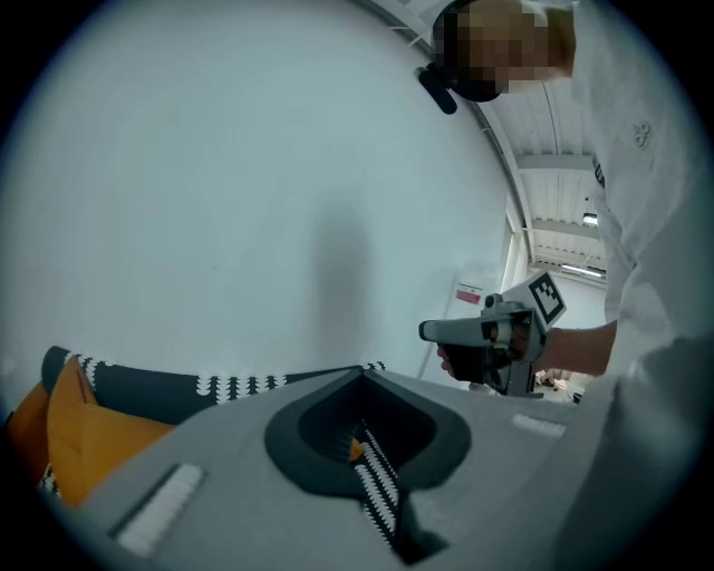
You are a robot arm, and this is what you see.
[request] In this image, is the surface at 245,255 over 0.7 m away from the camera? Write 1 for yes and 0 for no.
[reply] 0
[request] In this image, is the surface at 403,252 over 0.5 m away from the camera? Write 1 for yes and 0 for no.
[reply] 1
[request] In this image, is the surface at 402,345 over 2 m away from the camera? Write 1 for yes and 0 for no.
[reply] 0
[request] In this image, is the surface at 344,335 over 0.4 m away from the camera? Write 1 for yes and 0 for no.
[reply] 1
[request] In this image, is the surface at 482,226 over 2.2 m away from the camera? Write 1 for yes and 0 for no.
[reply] 0
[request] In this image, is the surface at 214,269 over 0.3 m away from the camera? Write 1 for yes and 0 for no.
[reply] 1
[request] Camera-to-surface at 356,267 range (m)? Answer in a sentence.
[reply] Along the camera's viewing axis, the surface at 356,267 is 0.636 m out.
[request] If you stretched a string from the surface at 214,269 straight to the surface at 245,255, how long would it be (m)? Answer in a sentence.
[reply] From the surface at 214,269 to the surface at 245,255 it is 0.098 m.
